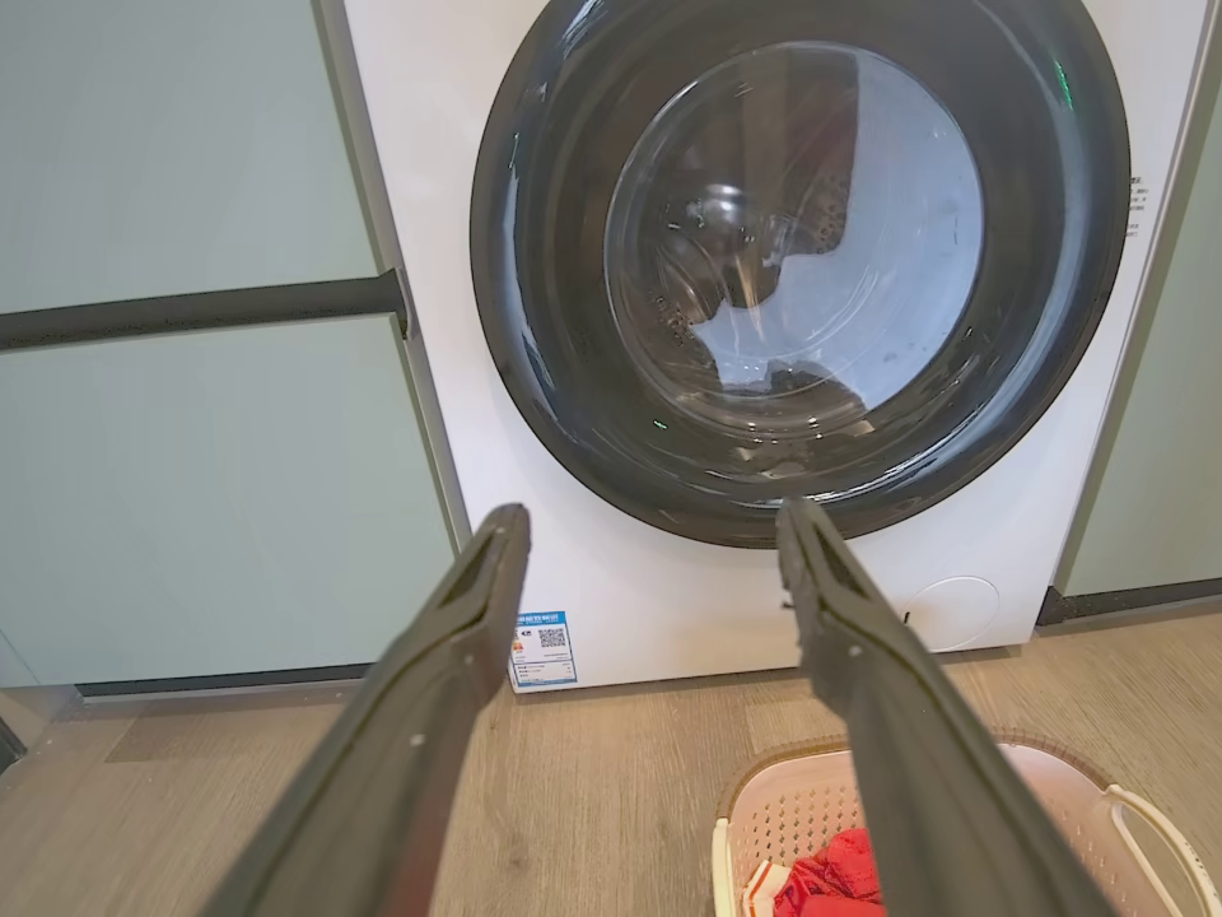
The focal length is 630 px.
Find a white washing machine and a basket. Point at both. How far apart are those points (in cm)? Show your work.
White washing machine: pixel (778, 214), depth ≈ 48.3 cm
Basket: pixel (794, 800), depth ≈ 49.4 cm
Gap across the image ≈ 46.2 cm
Depth gap = 49.4 - 48.3 = 1.1 cm
Total distance = √(gap across the image² + depth gap²) = √(46.2² + 1.1²) = 46.2 cm
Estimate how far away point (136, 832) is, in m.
0.603
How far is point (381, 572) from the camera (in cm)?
61.2
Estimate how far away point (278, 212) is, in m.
0.445
